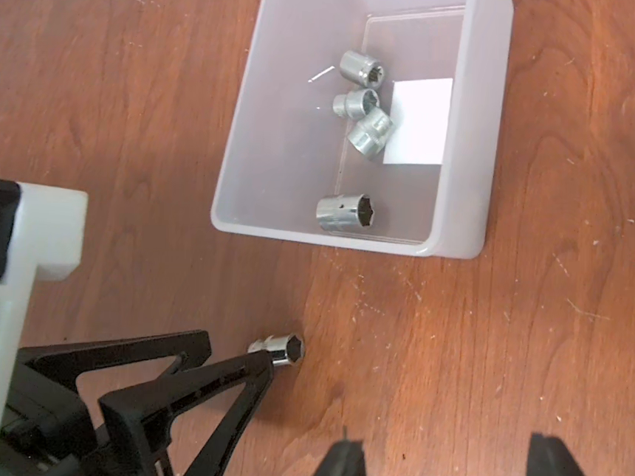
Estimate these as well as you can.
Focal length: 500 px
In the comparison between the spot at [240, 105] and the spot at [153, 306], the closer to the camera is the spot at [240, 105].
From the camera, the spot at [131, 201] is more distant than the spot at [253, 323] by 0.094 meters.
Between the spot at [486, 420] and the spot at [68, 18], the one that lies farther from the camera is the spot at [68, 18].
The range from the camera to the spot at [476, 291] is 0.229 meters.
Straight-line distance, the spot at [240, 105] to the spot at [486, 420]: 0.173 meters.
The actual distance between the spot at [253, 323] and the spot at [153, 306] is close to 0.086 meters.
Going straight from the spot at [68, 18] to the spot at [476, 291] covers 0.463 meters.
